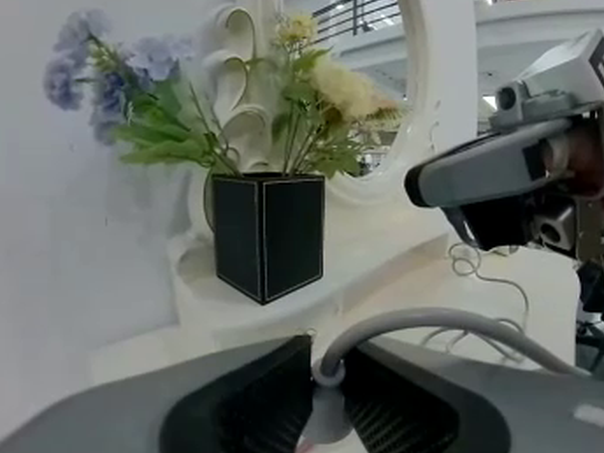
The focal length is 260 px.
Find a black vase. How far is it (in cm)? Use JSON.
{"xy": [267, 216], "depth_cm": 22.9}
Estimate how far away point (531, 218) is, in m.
0.17
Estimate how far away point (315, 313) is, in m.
0.28
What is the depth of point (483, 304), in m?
0.41
